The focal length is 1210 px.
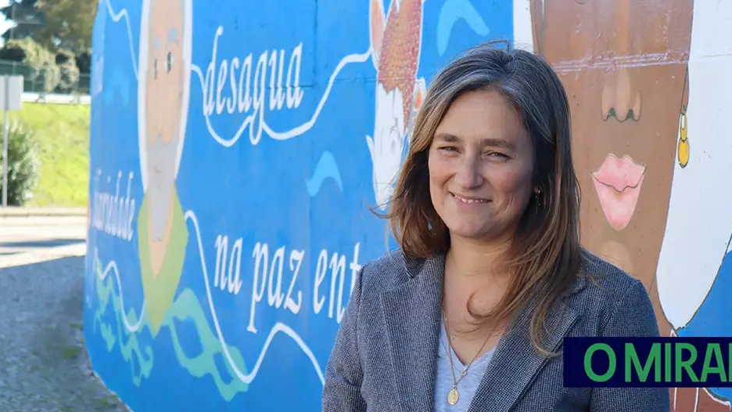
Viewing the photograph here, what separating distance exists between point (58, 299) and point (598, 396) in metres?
11.5

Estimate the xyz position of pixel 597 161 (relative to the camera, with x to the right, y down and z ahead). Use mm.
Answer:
(564, -108, 2945)

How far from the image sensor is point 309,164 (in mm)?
4692

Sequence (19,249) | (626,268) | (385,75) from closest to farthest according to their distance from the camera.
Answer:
(626,268) → (385,75) → (19,249)

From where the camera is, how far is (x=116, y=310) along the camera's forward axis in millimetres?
7898

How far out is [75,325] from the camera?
36.1 feet

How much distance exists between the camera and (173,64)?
657 centimetres

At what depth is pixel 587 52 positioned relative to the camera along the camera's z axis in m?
3.01

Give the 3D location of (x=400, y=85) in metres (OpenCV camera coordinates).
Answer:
(0.11, -0.39, 3.94)

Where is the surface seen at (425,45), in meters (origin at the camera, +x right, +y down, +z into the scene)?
(0.19, -0.51, 3.82)

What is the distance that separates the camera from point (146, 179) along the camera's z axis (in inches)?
281

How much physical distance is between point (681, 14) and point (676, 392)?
83cm

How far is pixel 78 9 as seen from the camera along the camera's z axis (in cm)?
6290

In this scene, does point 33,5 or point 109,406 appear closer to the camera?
point 109,406

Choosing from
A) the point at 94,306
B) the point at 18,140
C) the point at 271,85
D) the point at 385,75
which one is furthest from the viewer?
the point at 18,140

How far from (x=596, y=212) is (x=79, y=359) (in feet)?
23.2

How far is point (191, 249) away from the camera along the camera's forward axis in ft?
20.0

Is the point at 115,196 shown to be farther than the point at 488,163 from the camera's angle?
Yes

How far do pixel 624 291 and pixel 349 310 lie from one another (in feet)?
1.65

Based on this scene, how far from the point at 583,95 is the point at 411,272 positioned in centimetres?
117

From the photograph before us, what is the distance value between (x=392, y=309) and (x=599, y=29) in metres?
1.27

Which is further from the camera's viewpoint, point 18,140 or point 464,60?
point 18,140

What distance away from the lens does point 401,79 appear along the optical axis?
394cm
